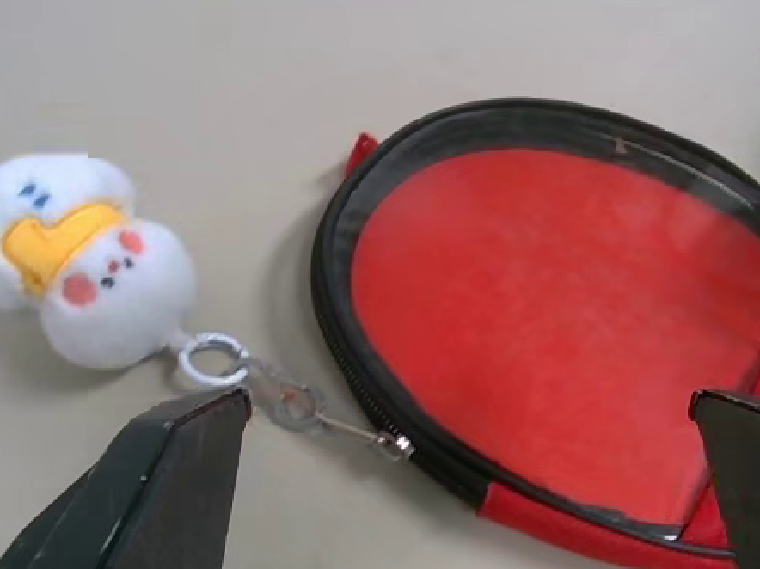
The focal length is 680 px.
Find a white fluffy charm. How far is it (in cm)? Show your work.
Location: (57, 246)
Edge pixels: (43, 327), (134, 196)
Size in the image = √((134 - 43)² + (327 - 196)²) = 160 px
Actual size ≈ 3.9 cm
Depth = focal length × actual size / size in the image = 680 × 3.9 / 160 = 16.6 cm
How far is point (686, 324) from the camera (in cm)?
21.3
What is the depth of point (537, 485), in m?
0.17
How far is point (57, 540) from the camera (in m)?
0.06
